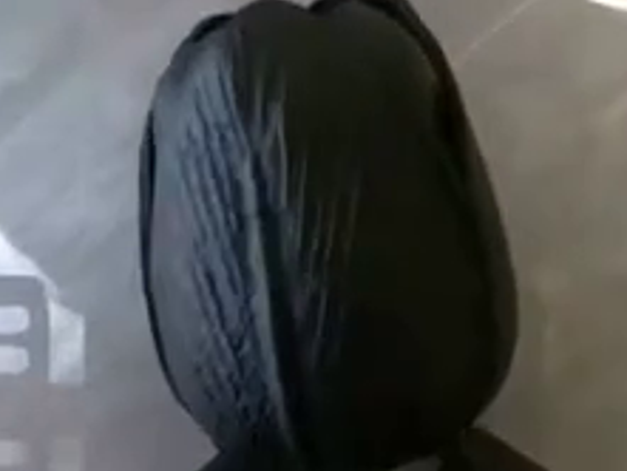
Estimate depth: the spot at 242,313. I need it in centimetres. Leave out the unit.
7.9
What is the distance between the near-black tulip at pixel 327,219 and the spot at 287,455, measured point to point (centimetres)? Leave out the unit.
2.1
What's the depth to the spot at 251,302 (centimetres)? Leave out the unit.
7.8
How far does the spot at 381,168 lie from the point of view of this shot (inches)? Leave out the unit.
3.2
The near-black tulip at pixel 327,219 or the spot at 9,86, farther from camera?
spot at 9,86
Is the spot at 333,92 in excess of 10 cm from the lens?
No
